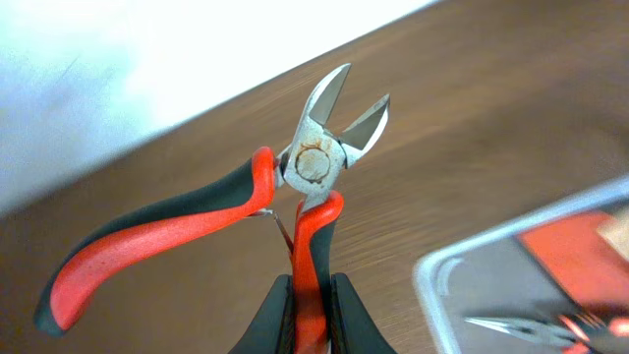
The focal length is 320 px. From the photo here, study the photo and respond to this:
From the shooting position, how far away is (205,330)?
0.357 m

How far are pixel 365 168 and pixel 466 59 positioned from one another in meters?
0.165

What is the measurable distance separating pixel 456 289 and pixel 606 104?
234 mm

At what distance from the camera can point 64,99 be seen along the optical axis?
13.58 inches

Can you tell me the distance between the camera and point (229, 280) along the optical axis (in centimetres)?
36.2

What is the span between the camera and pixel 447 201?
0.327 metres

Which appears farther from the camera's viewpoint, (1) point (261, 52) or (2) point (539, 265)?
(1) point (261, 52)

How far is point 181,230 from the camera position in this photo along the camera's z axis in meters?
0.080

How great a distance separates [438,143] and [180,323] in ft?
1.160

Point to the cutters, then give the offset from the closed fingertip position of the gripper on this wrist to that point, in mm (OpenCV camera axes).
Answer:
(316, 161), offset (1, -38, -19)

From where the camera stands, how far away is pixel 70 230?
1.403 ft

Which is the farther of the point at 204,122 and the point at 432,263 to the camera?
the point at 204,122

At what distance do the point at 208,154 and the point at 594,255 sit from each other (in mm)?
414

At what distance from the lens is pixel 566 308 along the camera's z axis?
285mm

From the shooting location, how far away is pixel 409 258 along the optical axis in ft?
1.063

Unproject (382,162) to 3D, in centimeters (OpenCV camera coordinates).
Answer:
(7.4, -1.7, 34.9)

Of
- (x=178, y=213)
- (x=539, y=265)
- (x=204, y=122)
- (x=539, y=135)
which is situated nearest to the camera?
(x=178, y=213)

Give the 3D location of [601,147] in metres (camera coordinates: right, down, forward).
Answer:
(0.276, -0.030, 0.304)
